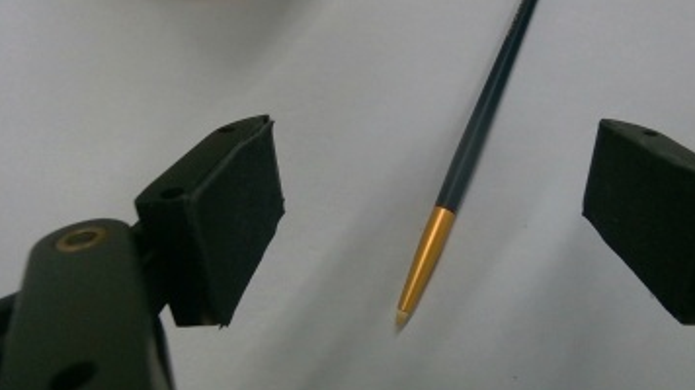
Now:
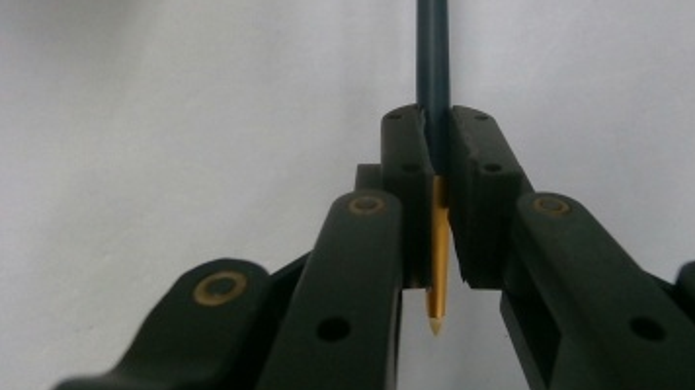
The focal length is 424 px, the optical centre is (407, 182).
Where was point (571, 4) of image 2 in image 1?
[614, 101]
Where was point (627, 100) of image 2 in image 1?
hidden
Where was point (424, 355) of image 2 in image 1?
[431, 374]
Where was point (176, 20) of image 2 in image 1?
[302, 50]
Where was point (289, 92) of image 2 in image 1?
[372, 118]
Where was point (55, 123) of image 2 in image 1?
[186, 102]
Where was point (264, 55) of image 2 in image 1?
[360, 87]
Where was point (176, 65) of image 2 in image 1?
[291, 80]
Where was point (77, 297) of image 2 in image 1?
hidden
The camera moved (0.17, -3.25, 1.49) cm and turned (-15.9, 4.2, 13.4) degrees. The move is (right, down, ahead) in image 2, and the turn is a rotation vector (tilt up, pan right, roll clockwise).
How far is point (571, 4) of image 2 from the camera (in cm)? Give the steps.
Same point in image 1: (614, 101)
Lens distortion: small
Without the rotation = (614, 101) rotated by (15.9, -4.2, -13.4) degrees = (557, -74)
Parallax in y = -74 - 4 = -78 px
Pixels from centre = -74 - 182 = -256 px
Depth = (focal length * move down - pixels from centre * move ahead) / parallax = (424 * (-3.25) - (-256) * 1.49) / (-78) = (-1378 - (-381.44)) / (-78) = -996.56 / (-78) = 12.8 cm
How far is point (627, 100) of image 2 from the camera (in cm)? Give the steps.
Same point in image 1: hidden, so can't triangulate
Depth ≈ 12.7 cm
